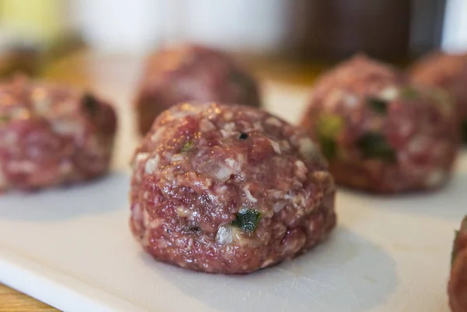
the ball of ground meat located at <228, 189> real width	4.6 centimetres
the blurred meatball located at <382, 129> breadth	4.5 centimetres
